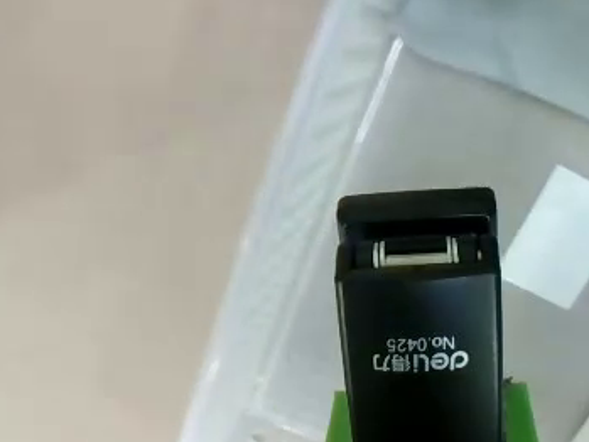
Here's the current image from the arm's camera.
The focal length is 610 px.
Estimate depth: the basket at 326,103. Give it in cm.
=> 24.2cm, roughly.
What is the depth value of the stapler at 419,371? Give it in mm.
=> Depth: 106mm.
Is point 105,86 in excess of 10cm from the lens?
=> yes
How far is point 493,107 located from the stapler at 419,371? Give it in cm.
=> ~15.1cm
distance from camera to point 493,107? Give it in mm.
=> 227mm.
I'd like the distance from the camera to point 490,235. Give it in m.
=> Roughly 0.111m.
